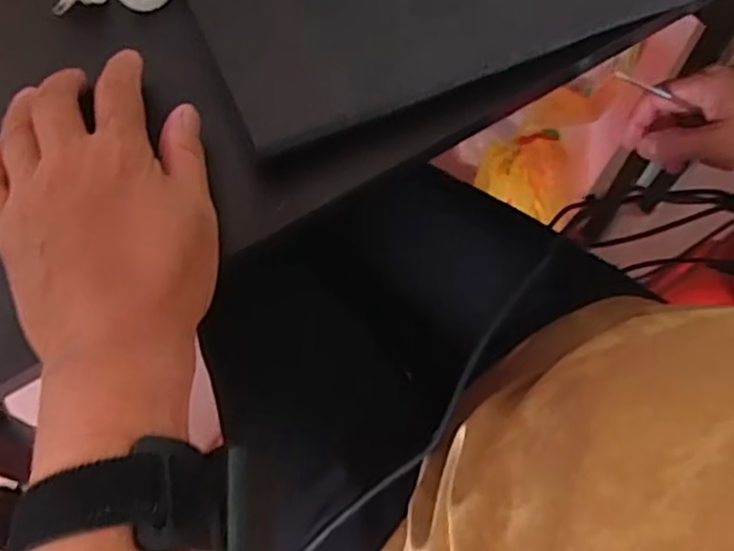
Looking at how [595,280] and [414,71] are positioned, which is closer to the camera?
[414,71]

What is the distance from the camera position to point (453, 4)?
13.92 inches

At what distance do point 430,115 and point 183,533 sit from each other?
21.4 centimetres

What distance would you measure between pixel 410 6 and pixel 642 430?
0.728ft

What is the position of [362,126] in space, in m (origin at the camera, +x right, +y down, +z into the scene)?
(-0.002, -0.072, 0.331)

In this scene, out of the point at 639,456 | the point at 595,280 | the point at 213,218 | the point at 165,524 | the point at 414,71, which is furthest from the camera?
the point at 595,280

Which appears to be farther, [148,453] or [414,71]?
[414,71]

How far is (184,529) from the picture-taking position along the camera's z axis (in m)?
0.22

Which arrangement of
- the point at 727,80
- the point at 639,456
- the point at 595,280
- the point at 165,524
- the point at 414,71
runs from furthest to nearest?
the point at 595,280, the point at 727,80, the point at 414,71, the point at 639,456, the point at 165,524

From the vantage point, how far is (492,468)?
33.4 cm

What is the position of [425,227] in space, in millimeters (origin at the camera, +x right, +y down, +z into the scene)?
(45, -38, 546)

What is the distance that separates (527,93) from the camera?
359 millimetres

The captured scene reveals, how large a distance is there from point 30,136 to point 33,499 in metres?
0.15

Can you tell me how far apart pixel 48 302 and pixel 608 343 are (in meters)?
0.26

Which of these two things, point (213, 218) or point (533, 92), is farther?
point (533, 92)

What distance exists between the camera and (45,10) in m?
0.36

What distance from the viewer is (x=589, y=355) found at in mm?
364

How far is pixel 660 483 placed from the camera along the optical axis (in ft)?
0.80

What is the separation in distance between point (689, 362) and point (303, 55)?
0.746 ft

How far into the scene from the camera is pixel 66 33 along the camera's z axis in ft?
1.20

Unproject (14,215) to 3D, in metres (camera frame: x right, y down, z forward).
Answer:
(-0.146, -0.025, 0.285)

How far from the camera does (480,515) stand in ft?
1.03
